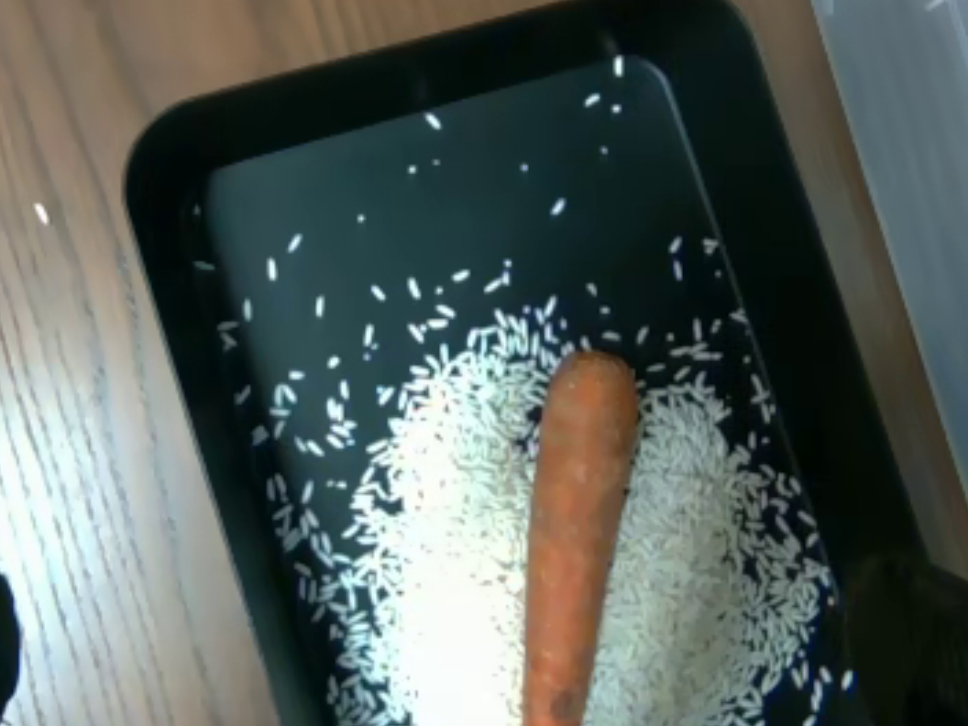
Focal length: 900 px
(1) Which way, left or right, should you tell someone standing behind the camera and facing the same way to turn so the black tray near (303,152) is straight ahead?
Solution: left
(2) If the arm jogs its gripper a bit to the left in the camera image, does that move it toward or away from the carrot?
Solution: away from
(3) If the gripper's shell got scuffed by the carrot, which side, left or right in the camera's view, would the scuff most likely be on?
Solution: right
